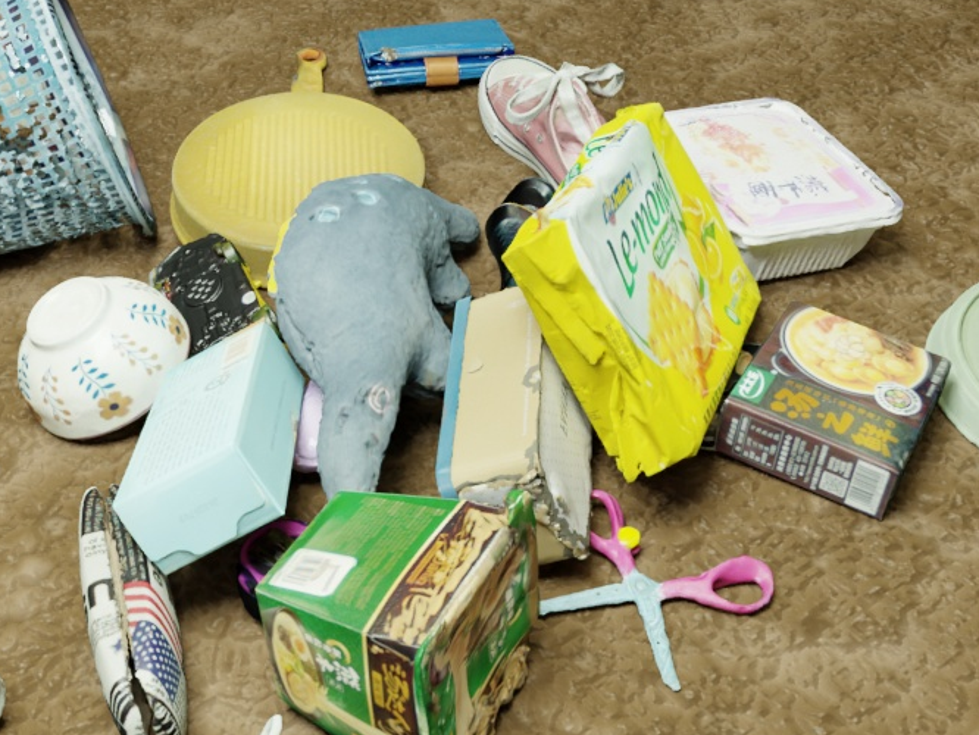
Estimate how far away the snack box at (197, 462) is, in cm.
75.5
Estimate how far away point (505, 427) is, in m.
0.746
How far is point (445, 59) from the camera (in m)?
1.191
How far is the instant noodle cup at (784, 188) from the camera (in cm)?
97.9
